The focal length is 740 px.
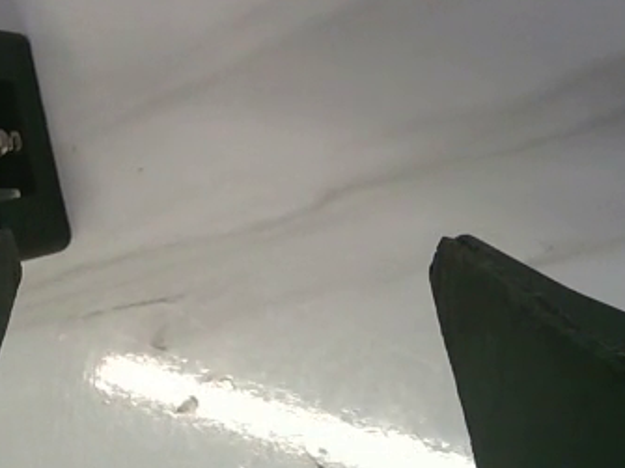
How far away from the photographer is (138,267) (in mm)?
251

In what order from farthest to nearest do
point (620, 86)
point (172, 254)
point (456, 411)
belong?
1. point (172, 254)
2. point (456, 411)
3. point (620, 86)

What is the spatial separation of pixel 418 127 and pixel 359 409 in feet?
0.282

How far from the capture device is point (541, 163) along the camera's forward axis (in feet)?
0.656

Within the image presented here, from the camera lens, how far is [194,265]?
24.3cm

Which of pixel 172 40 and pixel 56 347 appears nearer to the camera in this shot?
pixel 172 40

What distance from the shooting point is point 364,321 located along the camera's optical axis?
8.80 inches

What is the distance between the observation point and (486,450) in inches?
5.10

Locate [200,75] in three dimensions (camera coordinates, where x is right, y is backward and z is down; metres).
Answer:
(-0.036, -0.233, -0.052)

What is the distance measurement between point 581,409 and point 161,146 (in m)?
0.176

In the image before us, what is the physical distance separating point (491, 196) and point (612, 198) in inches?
1.17

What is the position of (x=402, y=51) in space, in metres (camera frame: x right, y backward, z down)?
(0.025, -0.209, -0.052)

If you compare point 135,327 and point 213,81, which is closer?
point 213,81

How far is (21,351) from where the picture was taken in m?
0.277

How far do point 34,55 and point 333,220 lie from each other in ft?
0.423

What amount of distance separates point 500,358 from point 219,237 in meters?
0.133

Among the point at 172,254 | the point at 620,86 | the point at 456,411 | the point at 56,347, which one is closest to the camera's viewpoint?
the point at 620,86

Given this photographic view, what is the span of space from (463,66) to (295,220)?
0.068 m

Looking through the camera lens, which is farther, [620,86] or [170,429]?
[170,429]

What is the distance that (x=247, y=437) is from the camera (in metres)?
0.244

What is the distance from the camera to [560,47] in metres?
0.194

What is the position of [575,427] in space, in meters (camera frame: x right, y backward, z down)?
(0.032, -0.097, 0.024)

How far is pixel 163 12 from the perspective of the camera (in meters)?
0.235
